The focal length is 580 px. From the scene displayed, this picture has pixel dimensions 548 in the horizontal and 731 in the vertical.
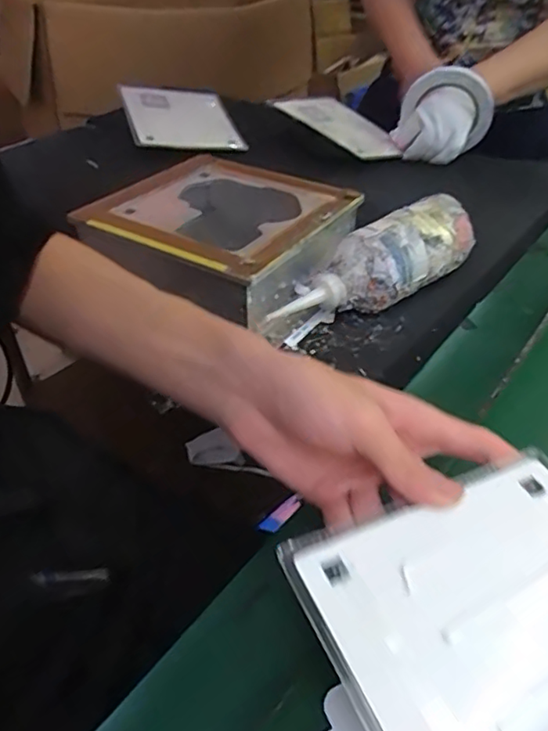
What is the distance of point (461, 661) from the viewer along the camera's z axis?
0.231 meters

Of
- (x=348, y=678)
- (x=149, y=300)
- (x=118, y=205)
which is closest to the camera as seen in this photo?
(x=348, y=678)

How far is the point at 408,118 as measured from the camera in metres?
0.769

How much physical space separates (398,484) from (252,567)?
0.293 feet

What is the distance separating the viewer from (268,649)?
0.281m

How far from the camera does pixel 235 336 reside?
32.1 cm

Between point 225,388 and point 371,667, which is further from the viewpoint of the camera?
point 225,388

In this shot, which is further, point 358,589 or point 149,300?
point 149,300

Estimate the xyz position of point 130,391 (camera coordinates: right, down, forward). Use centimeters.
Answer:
(-24.8, 4.5, 99.9)

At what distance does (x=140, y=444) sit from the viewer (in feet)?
3.170

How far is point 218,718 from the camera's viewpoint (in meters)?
0.263

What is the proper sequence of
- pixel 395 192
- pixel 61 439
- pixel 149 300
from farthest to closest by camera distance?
pixel 395 192
pixel 61 439
pixel 149 300

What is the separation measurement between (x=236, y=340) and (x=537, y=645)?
0.200 m

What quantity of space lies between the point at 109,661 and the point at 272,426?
24.2cm

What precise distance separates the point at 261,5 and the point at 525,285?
36.54 inches

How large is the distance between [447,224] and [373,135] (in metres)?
0.334

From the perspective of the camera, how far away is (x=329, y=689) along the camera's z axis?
261mm

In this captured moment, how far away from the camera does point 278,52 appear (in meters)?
1.192

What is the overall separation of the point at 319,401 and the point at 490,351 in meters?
0.232

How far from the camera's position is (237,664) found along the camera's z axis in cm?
27.8

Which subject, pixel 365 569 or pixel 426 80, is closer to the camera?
pixel 365 569

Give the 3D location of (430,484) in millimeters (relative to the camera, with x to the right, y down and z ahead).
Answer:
(76, 58, 281)

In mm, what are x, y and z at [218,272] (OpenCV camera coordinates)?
(-44, -75, 464)
